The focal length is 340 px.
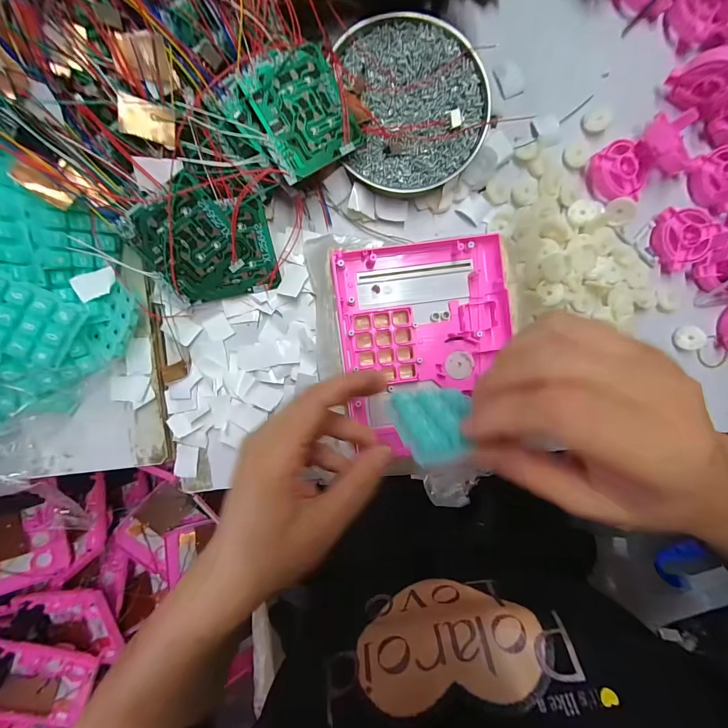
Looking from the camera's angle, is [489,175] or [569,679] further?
[489,175]

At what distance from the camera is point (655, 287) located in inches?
12.23

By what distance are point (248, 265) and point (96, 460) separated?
0.693 feet

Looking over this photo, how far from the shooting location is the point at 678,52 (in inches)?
12.02

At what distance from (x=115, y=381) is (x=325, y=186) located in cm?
23.7

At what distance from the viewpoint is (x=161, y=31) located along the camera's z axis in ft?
0.673

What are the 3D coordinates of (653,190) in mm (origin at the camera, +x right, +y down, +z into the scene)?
(266, -160, 309)

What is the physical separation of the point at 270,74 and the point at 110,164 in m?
0.122

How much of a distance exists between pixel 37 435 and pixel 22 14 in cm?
27.6

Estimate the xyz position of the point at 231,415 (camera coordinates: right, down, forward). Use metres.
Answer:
(-0.117, 0.046, 0.301)

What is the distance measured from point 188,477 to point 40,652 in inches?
21.98

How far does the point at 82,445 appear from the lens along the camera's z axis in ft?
0.956

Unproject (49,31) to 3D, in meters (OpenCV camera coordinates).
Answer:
(-0.169, -0.179, 0.185)

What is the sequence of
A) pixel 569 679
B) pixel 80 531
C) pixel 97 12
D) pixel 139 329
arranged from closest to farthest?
pixel 569 679 → pixel 97 12 → pixel 139 329 → pixel 80 531

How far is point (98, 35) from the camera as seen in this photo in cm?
19.8

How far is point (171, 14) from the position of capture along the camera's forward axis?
0.209 meters

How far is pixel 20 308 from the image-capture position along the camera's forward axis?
23.3 centimetres

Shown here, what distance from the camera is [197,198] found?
248 millimetres

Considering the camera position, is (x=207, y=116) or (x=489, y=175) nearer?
(x=207, y=116)

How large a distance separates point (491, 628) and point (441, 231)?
290 millimetres

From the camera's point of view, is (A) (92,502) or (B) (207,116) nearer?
(B) (207,116)

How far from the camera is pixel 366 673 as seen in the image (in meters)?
0.182

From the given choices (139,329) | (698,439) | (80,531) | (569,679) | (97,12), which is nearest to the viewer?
(698,439)
